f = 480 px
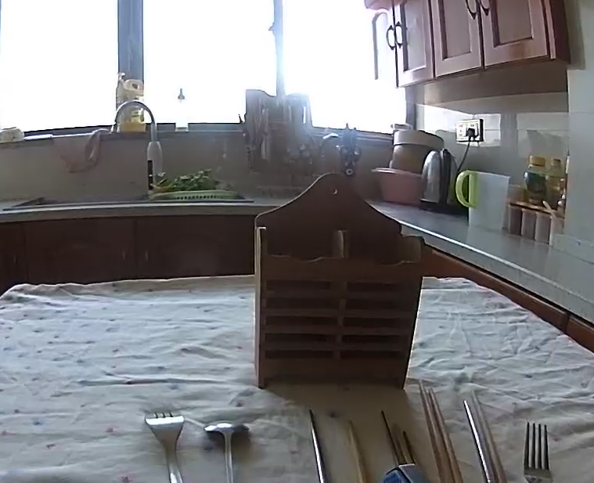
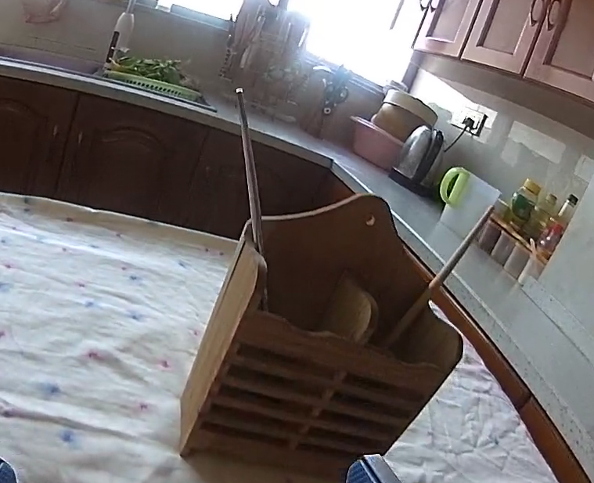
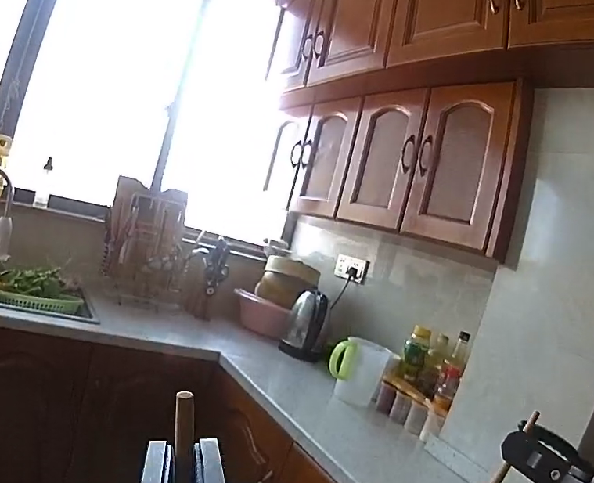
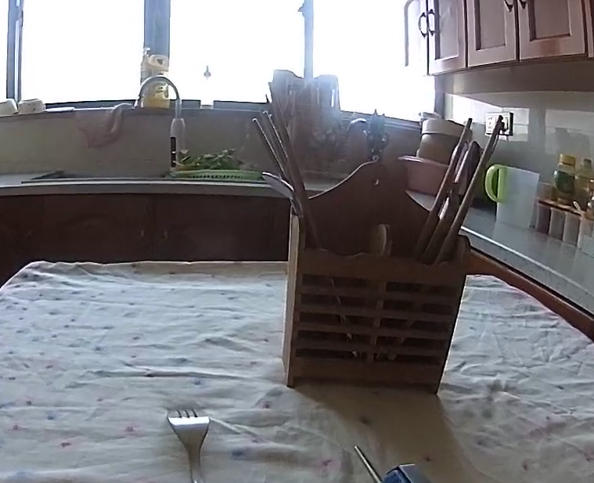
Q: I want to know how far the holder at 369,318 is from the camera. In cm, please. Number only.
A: 38.9
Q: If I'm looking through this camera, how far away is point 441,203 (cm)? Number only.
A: 42.8
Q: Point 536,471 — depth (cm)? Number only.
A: 30.1
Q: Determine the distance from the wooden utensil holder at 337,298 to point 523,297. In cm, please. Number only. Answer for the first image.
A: 51.7
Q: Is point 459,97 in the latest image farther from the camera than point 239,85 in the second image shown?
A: Yep.
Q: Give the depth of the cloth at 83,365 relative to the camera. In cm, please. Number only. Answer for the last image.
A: 37.4
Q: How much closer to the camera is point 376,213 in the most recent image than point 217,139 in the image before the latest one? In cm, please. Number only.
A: 161.9
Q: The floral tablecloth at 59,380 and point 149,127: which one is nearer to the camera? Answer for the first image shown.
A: floral tablecloth at 59,380
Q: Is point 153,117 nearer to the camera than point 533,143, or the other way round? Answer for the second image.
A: point 153,117
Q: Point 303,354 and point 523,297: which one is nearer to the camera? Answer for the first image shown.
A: point 303,354
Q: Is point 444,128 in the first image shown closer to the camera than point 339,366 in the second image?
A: Nope.
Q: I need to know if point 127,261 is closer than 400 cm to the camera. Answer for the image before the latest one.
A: Yep.
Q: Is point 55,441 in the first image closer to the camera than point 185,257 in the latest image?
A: Yep.
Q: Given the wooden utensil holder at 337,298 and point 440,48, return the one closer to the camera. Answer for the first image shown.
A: wooden utensil holder at 337,298
